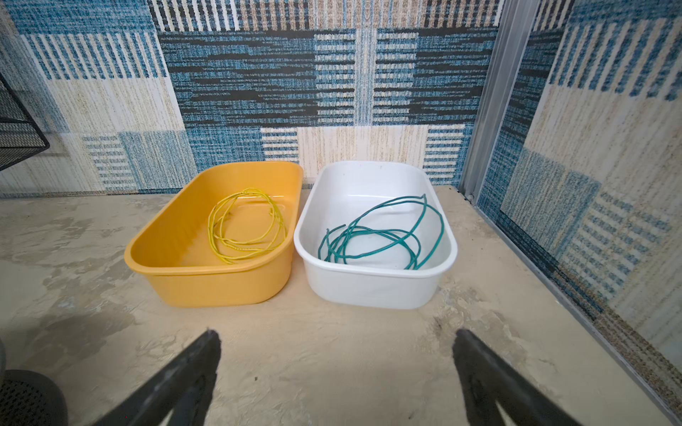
Between the spot at pixel (76, 73) and the spot at pixel (215, 240), the one that comes first in depth is the spot at pixel (215, 240).
Between the spot at pixel (346, 399) and the spot at pixel (423, 30), the one that comes first in depth is the spot at pixel (346, 399).
Between the spot at pixel (567, 180) and the spot at pixel (265, 95), the one that comes first in depth is the spot at pixel (567, 180).
From the look of it, the spot at pixel (85, 136) is 46 centimetres from the camera.
The direct distance between the spot at pixel (567, 180) and the spot at pixel (265, 95) works out to 47 centimetres.
Going straight from the spot at pixel (423, 30) to the spot at pixel (85, 136) covers 64 centimetres.
The direct distance between the spot at pixel (346, 399) and the spot at pixel (76, 73) works out to 62 centimetres.
